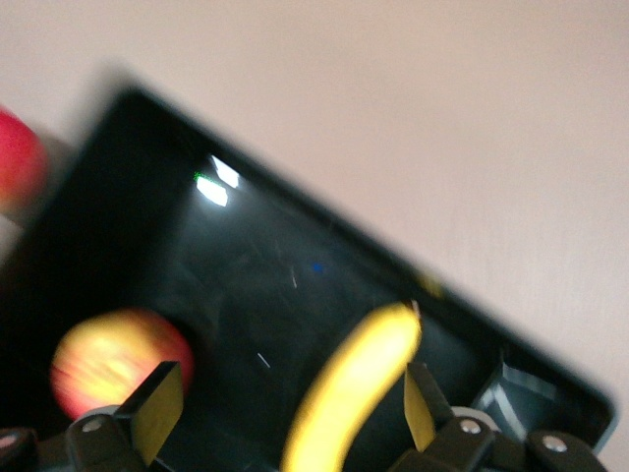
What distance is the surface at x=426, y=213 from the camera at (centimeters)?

29.2

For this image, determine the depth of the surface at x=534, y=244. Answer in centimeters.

28.8

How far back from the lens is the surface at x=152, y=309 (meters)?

0.295

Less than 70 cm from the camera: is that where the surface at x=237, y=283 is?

yes

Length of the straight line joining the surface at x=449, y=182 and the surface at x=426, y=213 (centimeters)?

3.0

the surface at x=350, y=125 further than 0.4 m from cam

no

